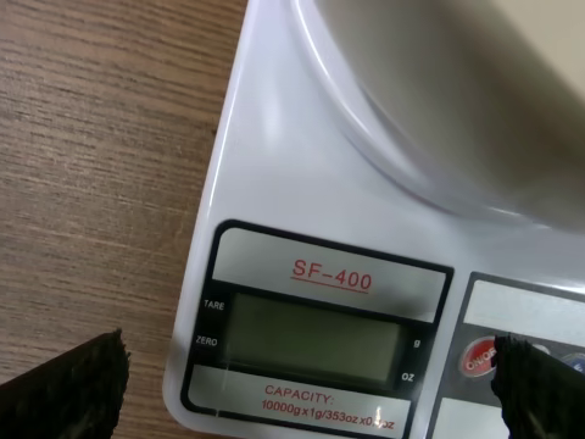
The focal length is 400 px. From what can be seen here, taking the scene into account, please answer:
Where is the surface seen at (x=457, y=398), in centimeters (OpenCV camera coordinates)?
(4.9, 5.3, 11.4)

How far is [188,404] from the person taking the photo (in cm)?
11.1

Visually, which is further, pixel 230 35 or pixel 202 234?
pixel 230 35

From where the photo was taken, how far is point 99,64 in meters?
0.130

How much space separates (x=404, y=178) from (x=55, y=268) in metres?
0.109

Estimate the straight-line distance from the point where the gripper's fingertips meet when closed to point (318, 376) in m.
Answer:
0.020

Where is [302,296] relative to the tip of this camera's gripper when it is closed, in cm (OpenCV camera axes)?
(-0.2, -1.3, 1.5)

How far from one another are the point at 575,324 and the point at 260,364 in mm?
95

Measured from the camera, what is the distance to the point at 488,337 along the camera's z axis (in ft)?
0.370

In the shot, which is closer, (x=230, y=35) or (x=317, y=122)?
(x=317, y=122)

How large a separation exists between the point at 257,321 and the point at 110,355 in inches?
1.44

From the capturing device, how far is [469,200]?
0.340 ft

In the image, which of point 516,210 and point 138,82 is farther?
point 138,82

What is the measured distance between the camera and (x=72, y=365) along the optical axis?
0.079m

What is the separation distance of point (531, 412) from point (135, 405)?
0.113 m

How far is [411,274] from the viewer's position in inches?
4.33

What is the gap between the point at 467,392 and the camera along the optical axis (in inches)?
4.48

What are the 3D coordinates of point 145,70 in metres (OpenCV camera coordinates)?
(-0.047, -0.048, 0.130)

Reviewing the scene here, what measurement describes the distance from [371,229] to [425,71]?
44mm

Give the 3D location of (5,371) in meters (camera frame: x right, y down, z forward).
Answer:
(-0.088, 0.046, 0.126)

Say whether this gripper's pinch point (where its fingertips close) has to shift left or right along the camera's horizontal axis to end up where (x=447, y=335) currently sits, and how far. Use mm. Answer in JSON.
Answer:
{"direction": "right", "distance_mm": 40}

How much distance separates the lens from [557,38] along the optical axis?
0.333 feet

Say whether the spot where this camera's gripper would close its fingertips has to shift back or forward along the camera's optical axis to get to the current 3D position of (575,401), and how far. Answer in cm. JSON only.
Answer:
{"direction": "back", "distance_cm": 2.8}

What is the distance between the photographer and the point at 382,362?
112 mm

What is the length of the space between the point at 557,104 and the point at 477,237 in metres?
0.041
